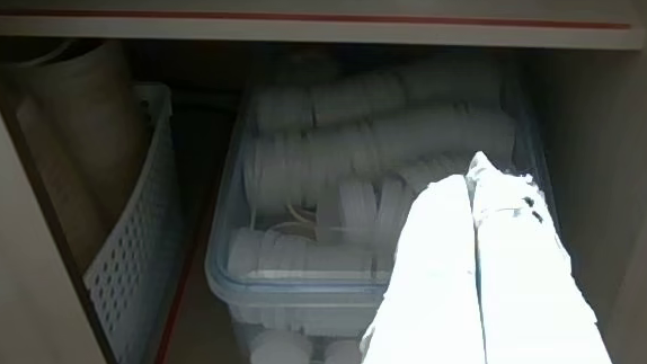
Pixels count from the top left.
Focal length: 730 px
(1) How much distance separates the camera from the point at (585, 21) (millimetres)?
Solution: The camera is 504 millimetres from the point at (585, 21).
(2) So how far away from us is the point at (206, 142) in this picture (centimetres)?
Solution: Depth: 99.7 centimetres.
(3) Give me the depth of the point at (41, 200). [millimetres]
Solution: The point at (41, 200) sits about 482 millimetres away.
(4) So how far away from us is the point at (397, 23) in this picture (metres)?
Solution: It's about 0.513 metres away.
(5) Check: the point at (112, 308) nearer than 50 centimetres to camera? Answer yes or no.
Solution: No.
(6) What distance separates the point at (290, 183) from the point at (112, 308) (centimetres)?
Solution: Close to 20.5 centimetres.
